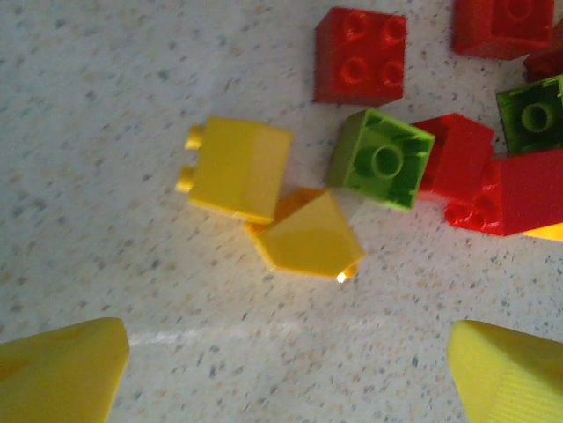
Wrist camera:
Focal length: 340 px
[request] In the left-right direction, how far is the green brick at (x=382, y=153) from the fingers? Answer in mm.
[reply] Right: 38 mm
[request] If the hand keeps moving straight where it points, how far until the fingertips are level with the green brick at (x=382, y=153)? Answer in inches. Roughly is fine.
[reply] Approximately 3 in
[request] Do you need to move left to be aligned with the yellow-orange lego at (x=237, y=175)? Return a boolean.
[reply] True
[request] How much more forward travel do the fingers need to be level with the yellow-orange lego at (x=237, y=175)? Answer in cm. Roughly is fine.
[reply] Approximately 4 cm
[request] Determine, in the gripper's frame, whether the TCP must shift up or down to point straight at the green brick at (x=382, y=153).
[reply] Up
